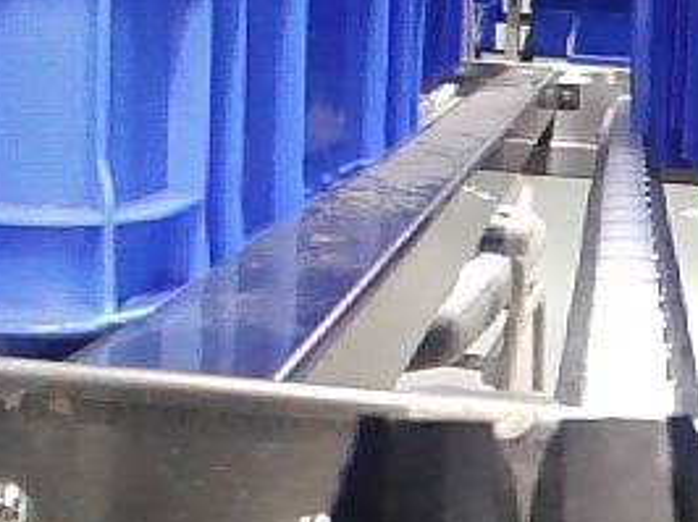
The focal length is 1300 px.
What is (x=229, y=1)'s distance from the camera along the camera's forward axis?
34.7cm

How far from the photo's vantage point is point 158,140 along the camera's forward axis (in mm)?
331

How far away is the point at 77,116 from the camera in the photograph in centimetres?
30.9

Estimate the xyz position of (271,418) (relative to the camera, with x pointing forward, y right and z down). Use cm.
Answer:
(22.3, -1.3, 2.6)

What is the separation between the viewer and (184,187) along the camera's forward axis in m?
0.339

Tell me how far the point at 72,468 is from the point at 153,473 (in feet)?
0.046

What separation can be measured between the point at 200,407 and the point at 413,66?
1.593 ft

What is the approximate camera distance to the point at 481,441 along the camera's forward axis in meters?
0.103

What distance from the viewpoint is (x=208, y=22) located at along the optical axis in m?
0.331

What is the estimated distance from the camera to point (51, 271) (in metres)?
0.311

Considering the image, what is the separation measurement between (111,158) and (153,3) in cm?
3.9

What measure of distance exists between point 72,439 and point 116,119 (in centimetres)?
10.5

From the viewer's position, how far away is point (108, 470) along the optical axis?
0.227 metres

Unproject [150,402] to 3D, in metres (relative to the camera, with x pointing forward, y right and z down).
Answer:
(0.224, -0.032, 0.023)

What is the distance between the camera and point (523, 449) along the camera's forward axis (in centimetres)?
24.3

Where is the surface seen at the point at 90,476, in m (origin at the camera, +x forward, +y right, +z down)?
(0.228, -0.042, 0.036)

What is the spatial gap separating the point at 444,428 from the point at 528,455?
147mm

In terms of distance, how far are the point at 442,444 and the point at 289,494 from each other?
0.128m
